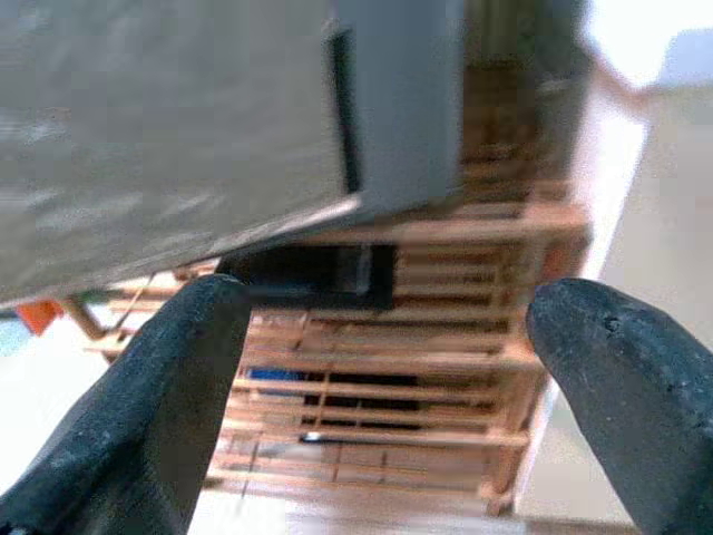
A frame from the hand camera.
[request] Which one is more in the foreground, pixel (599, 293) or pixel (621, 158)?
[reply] pixel (599, 293)
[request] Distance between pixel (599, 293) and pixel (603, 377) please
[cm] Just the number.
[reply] 1.5
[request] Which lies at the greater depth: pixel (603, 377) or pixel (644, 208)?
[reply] pixel (644, 208)
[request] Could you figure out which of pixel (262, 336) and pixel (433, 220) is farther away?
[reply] pixel (262, 336)
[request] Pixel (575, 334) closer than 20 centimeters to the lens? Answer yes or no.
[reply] Yes.
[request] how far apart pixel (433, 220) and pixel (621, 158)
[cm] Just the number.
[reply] 15.3
